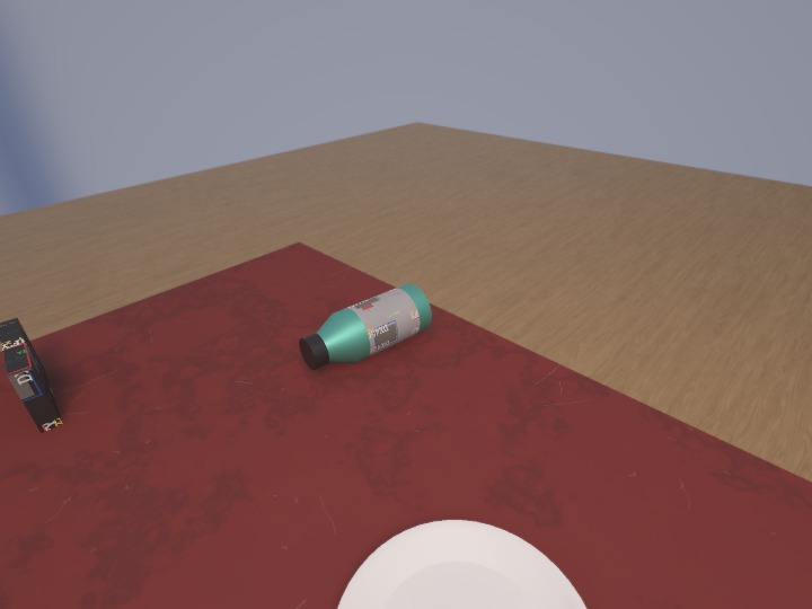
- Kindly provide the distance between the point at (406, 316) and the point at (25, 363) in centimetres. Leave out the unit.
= 29.9
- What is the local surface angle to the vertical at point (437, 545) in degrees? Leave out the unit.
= 61
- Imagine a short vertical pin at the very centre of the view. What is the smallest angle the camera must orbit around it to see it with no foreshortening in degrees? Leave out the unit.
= 31
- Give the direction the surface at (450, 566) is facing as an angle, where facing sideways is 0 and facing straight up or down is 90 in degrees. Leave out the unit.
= 89
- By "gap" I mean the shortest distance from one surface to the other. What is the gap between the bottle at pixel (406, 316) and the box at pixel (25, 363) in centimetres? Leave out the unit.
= 19.2
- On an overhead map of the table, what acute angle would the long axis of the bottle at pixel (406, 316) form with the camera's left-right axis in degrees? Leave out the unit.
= 38
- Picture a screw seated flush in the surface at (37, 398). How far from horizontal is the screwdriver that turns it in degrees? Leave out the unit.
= 0
